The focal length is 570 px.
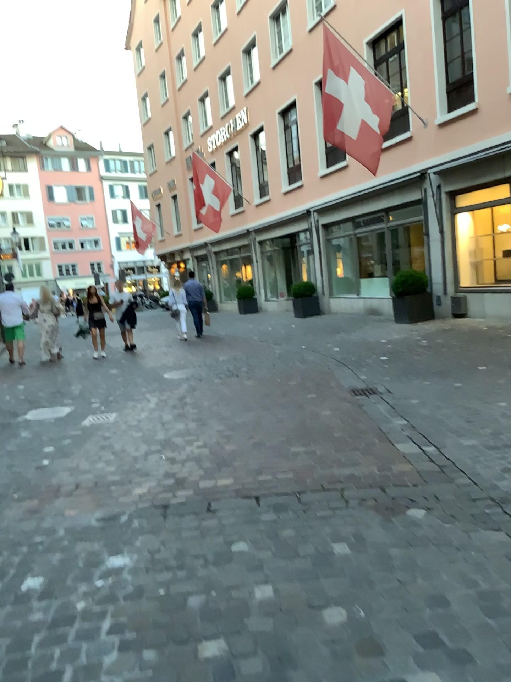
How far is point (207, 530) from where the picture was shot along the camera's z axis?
2939 mm

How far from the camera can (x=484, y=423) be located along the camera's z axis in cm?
436

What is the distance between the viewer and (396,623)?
202cm

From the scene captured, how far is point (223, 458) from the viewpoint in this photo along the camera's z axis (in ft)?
13.6

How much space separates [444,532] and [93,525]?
187 cm

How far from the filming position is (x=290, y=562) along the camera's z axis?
8.27 feet

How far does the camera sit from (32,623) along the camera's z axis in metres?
2.24

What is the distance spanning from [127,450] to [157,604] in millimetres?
2444

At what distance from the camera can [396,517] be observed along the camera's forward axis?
2.92 meters

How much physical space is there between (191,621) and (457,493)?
1734mm

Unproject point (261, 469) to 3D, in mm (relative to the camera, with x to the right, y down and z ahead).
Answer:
(44, 913, 3826)

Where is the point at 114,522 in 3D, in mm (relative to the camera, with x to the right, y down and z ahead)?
(-783, 1054, 3170)

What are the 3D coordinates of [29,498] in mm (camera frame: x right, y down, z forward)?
(-1481, 1083, 3729)

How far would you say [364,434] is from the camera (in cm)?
441

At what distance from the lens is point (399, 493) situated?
3229 mm

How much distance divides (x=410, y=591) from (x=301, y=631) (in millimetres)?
492
